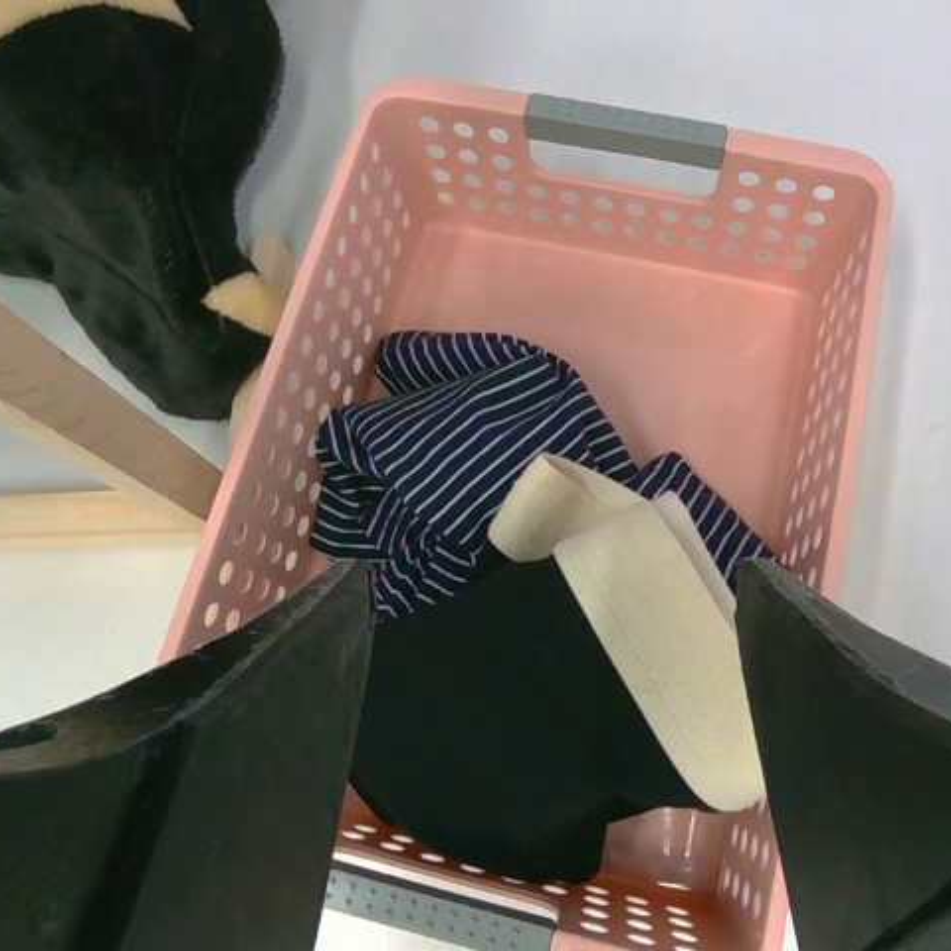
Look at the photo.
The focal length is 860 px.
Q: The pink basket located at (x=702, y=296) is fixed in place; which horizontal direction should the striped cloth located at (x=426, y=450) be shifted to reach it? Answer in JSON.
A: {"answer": "right"}
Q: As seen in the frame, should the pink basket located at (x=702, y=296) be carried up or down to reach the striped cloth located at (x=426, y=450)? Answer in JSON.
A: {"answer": "down"}
